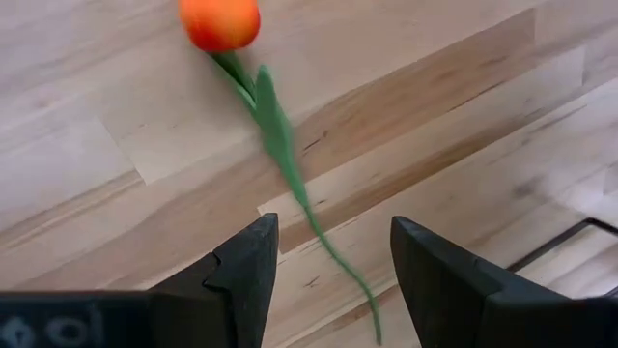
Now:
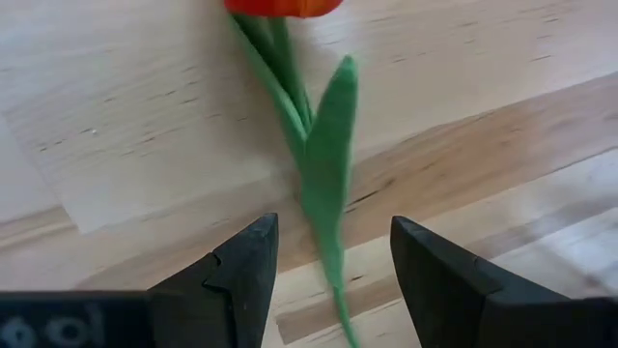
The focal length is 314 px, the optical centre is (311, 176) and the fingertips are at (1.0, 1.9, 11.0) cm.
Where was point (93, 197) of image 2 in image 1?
[150, 162]
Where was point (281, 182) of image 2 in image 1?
[254, 141]
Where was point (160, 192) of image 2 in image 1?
[186, 156]
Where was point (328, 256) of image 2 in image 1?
[296, 189]
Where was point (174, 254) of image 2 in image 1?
[199, 194]
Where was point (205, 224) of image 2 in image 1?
[214, 173]
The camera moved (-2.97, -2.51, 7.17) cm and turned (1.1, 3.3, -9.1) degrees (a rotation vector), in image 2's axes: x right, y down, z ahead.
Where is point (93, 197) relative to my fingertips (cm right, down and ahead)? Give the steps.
Match in image 1: (150, 162)
Lens distortion: small
Without the rotation = (150, 162) rotated by (-1.1, -3.3, 9.1) degrees = (131, 140)
Parallax in y = 140 - 197 = -57 px
Pixels from centre = 140 - 176 = -36 px
Depth = (focal length * move down - pixels from centre * move ahead) / parallax = (314 * (-2.51) - (-36) * 7.17) / (-57) = (-788.14 - (-258.12)) / (-57) = -530.02 / (-57) = 9.3 cm
Right of the camera = (x - centre x) * depth / focal length = (93 - 311) * 9.3 / 314 = -6.5 cm
Down from the camera = (y - centre y) * depth / focal length = (197 - 176) * 9.3 / 314 = 0.6 cm
From the fingertips = (right, down, depth) - fingertips = (-6.5, 0.6, 9.3) - (1.0, 1.9, 11.0) = (-7.5, -1.3, -1.7) cm
If I closed now, would that point be between the fingertips? no
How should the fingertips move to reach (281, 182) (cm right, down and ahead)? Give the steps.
Match in image 1: (254, 141)
Lens distortion: small
Without the rotation = (254, 141) rotated by (-1.1, -3.3, 9.1) degrees = (241, 137)
Parallax in y = 137 - 182 = -45 px
Pixels from centre = 137 - 176 = -39 px
Depth = (focal length * move down - pixels from centre * move ahead) / parallax = (314 * (-2.51) - (-39) * 7.17) / (-45) = (-788.14 - (-279.63)) / (-45) = -508.51 / (-45) = 11.3 cm
Right of the camera = (x - centre x) * depth / focal length = (281 - 311) * 11.3 / 314 = -1.1 cm
Down from the camera = (y - centre y) * depth / focal length = (182 - 176) * 11.3 / 314 = 0.2 cm
From the fingertips = (right, down, depth) - fingertips = (-1.1, 0.2, 11.3) - (1.0, 1.9, 11.0) = (-2.1, -1.7, 0.3) cm
If I closed now, would that point be between the fingertips? maybe
